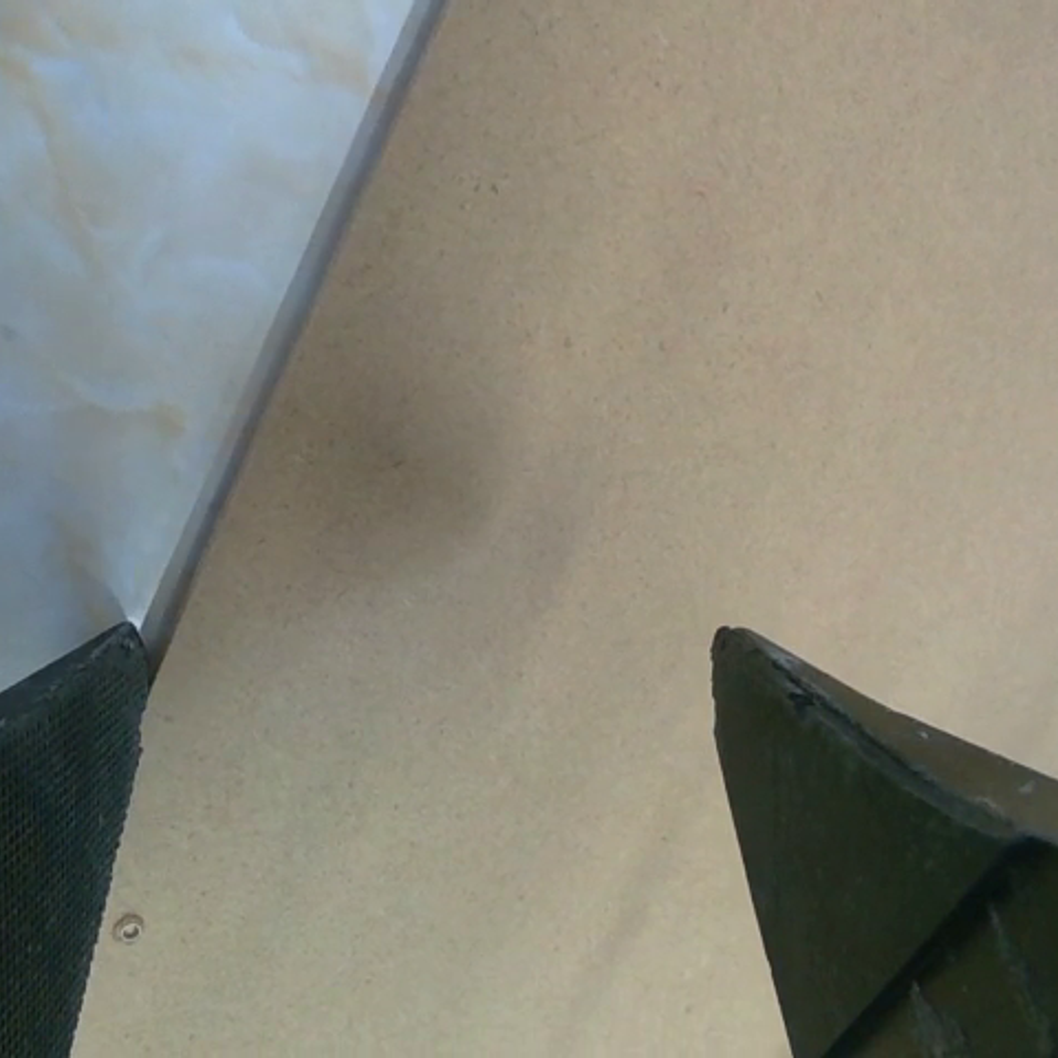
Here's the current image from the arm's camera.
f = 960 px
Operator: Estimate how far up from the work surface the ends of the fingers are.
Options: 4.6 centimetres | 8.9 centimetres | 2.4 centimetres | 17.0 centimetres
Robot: 2.4 centimetres
